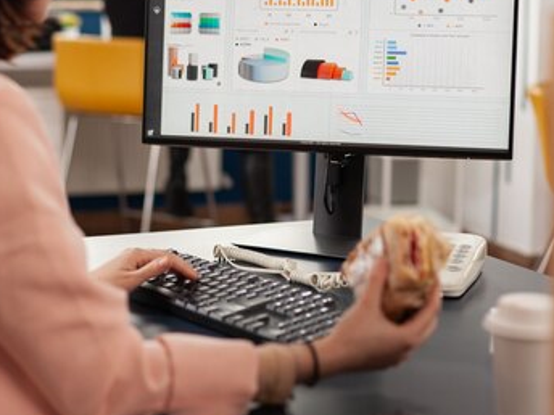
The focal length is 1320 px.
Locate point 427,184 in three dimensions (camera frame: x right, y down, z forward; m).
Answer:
(0.66, -0.10, 5.80)

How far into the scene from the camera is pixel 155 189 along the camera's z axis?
6.05 meters

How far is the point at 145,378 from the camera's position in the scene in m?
1.15

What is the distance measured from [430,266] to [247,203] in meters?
4.49

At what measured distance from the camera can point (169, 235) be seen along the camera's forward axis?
200cm

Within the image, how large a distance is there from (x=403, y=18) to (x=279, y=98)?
0.71ft

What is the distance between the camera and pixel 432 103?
6.16 feet

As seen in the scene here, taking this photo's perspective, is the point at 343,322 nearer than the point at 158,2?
Yes

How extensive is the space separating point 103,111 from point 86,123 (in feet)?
2.61

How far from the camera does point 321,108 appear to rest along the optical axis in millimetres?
1915

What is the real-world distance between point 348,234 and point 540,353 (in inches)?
32.8

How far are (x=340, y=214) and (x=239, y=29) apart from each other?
0.32m

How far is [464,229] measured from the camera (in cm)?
567

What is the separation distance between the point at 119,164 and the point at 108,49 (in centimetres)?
98

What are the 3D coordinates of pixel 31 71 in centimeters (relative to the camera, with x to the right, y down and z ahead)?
(-109, -60, 584)

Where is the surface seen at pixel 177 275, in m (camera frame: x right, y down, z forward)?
(-0.12, 0.08, 1.64)

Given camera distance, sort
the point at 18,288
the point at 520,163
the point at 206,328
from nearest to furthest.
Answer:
1. the point at 18,288
2. the point at 206,328
3. the point at 520,163

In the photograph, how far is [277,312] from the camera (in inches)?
57.4

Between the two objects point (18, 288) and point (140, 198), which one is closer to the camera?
point (18, 288)

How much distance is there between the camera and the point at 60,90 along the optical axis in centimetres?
513

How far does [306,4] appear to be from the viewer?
6.23ft

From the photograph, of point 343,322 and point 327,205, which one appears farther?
point 327,205

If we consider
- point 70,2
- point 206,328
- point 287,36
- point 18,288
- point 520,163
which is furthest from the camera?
point 70,2
